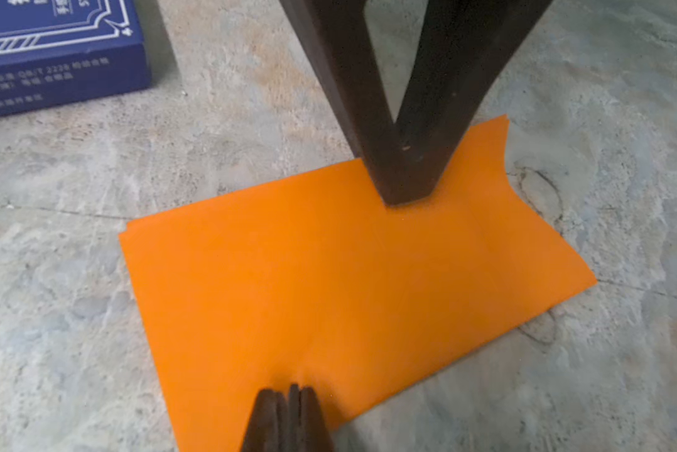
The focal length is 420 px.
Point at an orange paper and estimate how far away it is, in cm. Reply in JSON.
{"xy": [303, 284], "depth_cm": 11.2}
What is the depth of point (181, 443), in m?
0.093
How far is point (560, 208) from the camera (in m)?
0.136
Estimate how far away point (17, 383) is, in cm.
9.6
